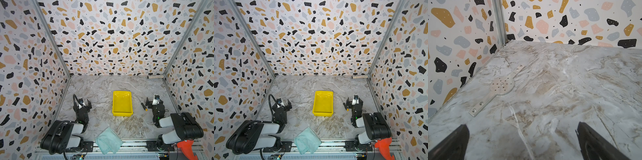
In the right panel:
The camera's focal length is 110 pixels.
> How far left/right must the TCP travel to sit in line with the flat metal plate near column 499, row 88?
Left: 6.0 cm.
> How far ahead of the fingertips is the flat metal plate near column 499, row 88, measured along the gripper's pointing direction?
About 17.8 cm.
